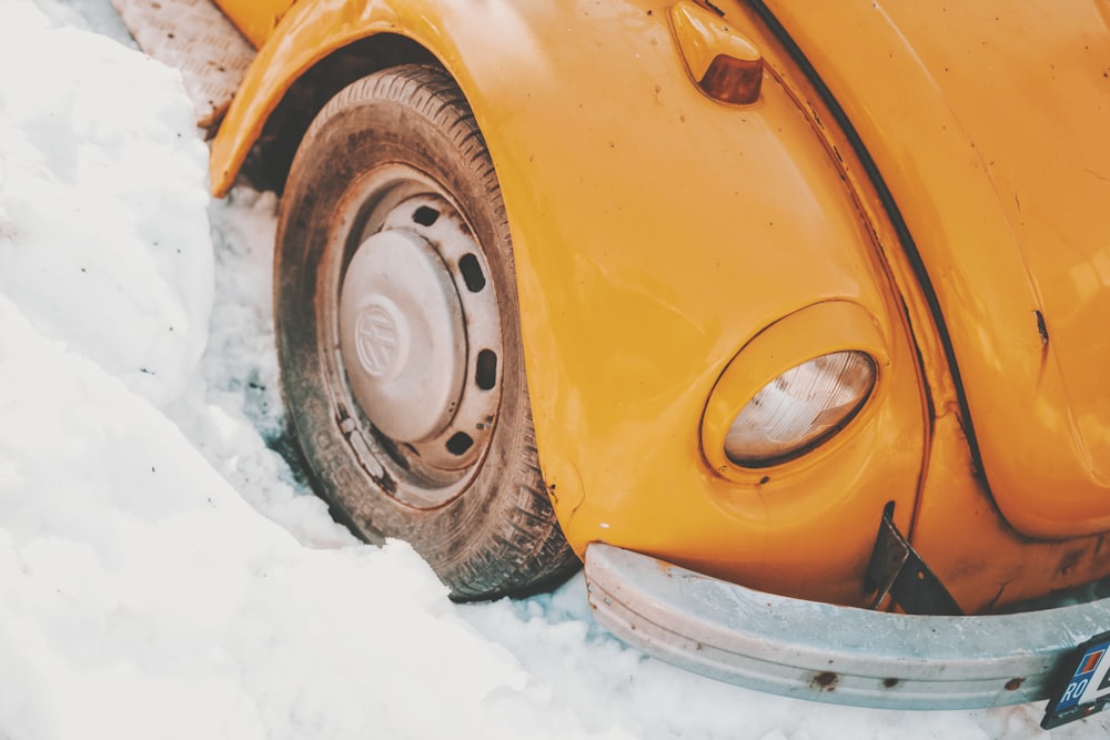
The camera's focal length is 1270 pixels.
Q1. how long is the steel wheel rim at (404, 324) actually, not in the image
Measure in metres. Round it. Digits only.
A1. 0.4

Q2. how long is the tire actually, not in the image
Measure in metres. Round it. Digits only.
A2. 0.6

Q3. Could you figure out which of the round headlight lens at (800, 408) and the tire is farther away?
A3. tire

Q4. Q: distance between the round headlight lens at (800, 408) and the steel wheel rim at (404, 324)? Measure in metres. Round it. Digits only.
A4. 0.5

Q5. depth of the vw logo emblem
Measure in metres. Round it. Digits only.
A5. 1.5

